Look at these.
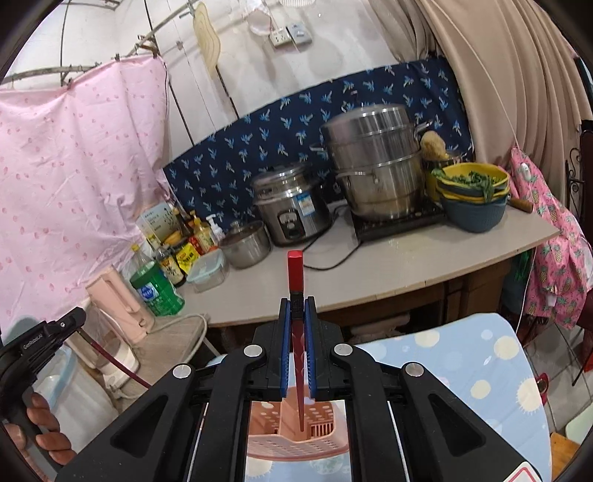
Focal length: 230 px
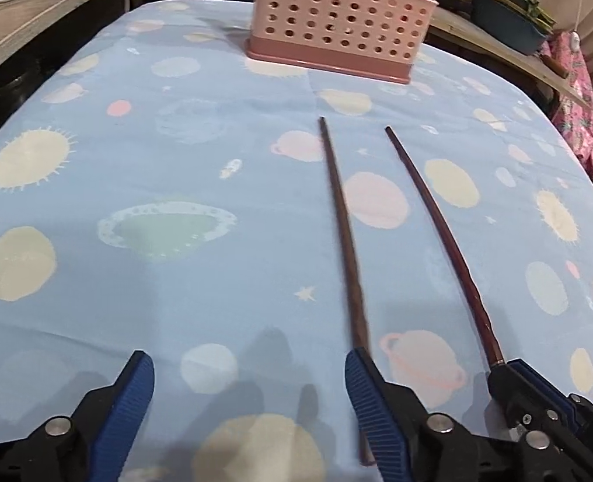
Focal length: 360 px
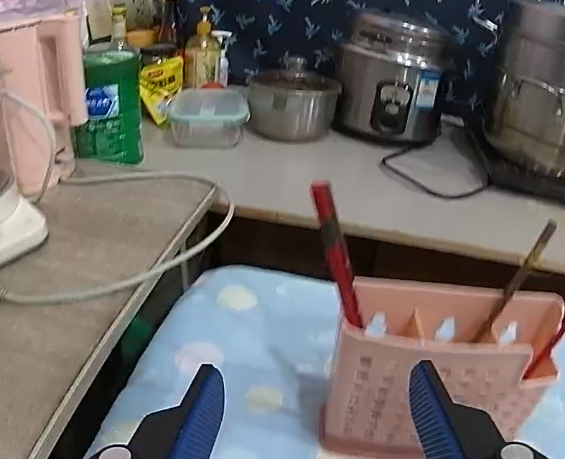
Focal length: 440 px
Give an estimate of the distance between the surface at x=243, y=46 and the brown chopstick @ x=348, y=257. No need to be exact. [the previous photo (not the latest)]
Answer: 27 centimetres.
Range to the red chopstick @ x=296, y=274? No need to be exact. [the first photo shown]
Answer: 12 centimetres.
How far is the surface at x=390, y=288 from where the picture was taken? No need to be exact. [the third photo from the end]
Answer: 47 centimetres.
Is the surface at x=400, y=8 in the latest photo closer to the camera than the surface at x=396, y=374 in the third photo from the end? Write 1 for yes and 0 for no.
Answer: 0
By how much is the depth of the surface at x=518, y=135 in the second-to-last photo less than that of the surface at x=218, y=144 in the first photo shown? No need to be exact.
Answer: 54 centimetres.
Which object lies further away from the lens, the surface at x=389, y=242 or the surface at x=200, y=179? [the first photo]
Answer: The surface at x=200, y=179.
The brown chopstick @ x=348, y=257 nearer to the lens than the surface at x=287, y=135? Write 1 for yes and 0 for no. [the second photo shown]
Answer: 1
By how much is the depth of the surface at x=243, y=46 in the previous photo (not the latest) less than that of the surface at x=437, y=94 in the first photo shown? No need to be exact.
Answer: 28 centimetres.
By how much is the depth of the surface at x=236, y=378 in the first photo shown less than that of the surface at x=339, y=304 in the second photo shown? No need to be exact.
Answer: 12 centimetres.
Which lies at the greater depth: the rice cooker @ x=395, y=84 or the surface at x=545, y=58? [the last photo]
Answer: The rice cooker @ x=395, y=84.
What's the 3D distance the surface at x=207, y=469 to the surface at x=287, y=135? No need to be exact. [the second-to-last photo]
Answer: 22 centimetres.
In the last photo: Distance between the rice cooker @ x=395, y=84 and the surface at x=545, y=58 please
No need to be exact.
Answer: 29 centimetres.
